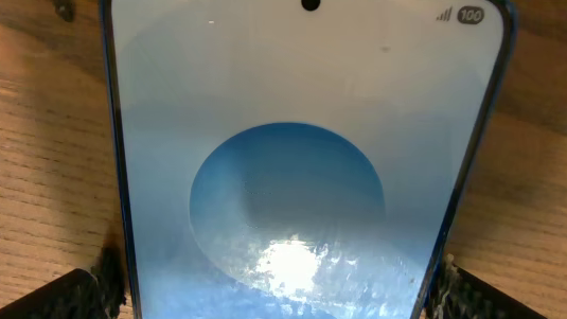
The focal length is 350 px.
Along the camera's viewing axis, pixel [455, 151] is 7.3 centimeters out.
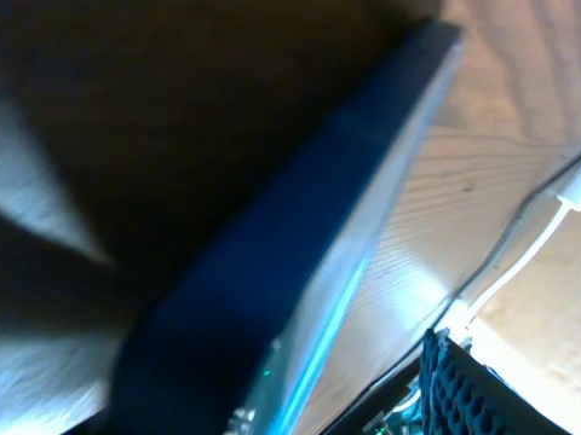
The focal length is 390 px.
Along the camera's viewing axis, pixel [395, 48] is 6.8 centimeters out.
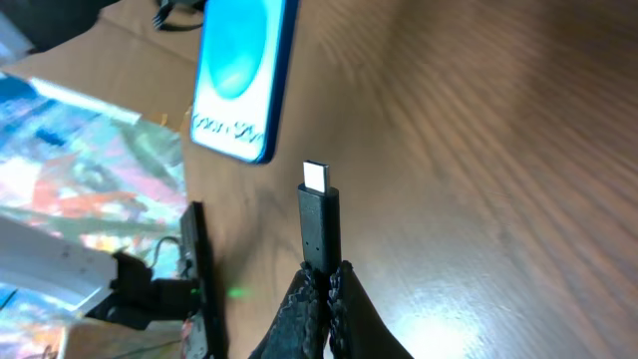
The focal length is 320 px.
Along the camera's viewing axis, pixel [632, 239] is 18.4 centimeters out.
